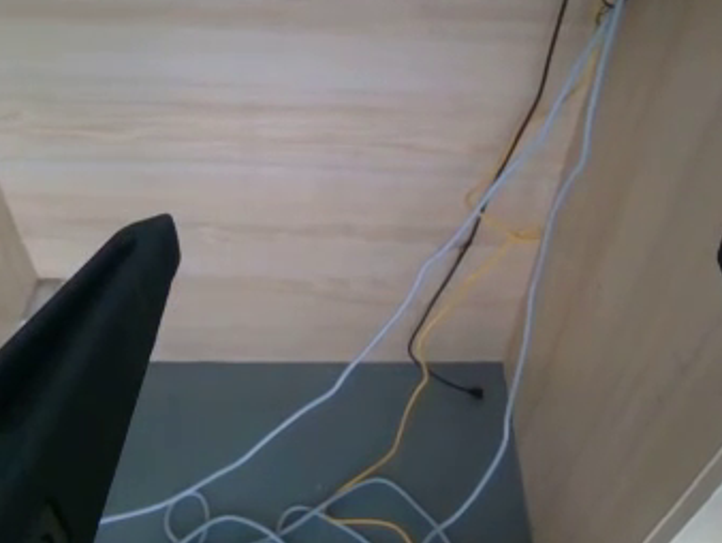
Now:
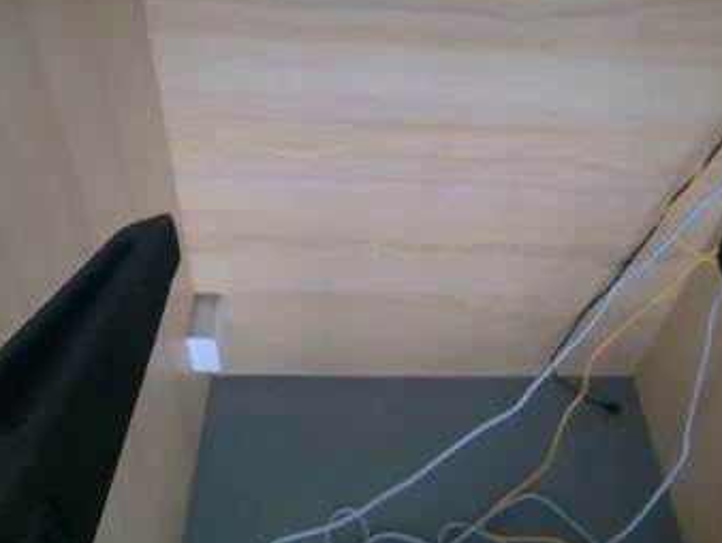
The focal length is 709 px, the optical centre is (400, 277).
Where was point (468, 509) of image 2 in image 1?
[313, 493]
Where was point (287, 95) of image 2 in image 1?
[79, 75]
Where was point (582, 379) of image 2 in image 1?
[447, 366]
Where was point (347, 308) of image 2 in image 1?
[193, 291]
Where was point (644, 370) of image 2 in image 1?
[509, 355]
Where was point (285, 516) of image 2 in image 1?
[127, 495]
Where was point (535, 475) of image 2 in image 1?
[385, 459]
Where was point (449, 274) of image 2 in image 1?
[287, 257]
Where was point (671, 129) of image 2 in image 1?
[476, 108]
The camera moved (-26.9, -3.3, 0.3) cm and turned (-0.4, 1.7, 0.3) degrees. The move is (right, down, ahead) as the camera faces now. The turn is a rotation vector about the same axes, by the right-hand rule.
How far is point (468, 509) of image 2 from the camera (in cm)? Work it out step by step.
Same point in image 1: (313, 493)
Lens distortion: small
With the camera's turn undone = (313, 493) rotated by (0.4, -1.7, -0.3) degrees = (293, 489)
Parallax in x = 293 - 468 = -175 px
Pixels from centre = 293 - 400 = -107 px
Depth = (focal length * move right - pixels from centre * move ahead) / parallax = (709 * (-26.9) - (-107) * 0.3) / (-175) = (-19072.1 - (-32.1)) / (-175) = -19040 / (-175) = 108.8 cm
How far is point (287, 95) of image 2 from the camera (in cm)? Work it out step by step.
Same point in image 1: (79, 75)
Lens distortion: small
With the camera's turn undone = (79, 75) rotated by (0.4, -1.7, -0.3) degrees = (52, 69)
Parallax in x = 52 - 287 = -235 px
Pixels from centre = 52 - 400 = -348 px
Depth = (focal length * move right - pixels from centre * move ahead) / parallax = (709 * (-26.9) - (-348) * 0.3) / (-235) = (-19072.1 - (-104.4)) / (-235) = -18967.7 / (-235) = 80.7 cm
